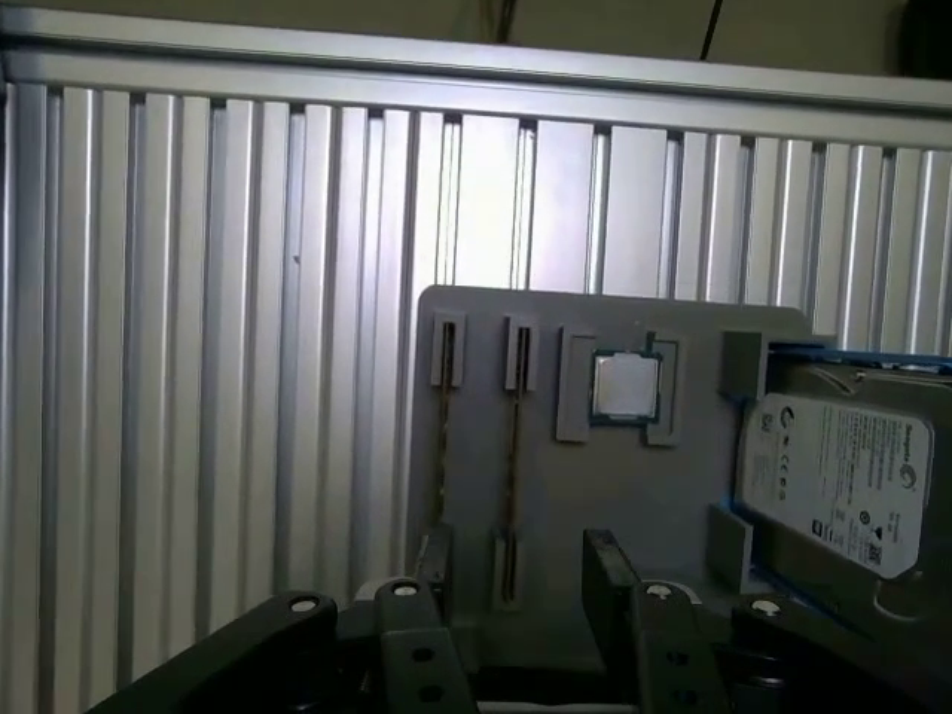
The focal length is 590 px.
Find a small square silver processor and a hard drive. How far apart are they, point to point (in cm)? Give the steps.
Small square silver processor: at (626, 375), depth ≈ 29.4 cm
Hard drive: at (844, 457), depth ≈ 22.8 cm
Difference in the image plane ≈ 7.6 cm
Depth difference = 29.4 − 22.8 = 6.6 cm
Straight-line distance = √(difference in the image plane² + depth difference²) = √(7.6² + 6.6²) = 10.1 cm
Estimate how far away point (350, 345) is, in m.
0.305
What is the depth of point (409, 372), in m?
0.308
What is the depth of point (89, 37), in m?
0.288
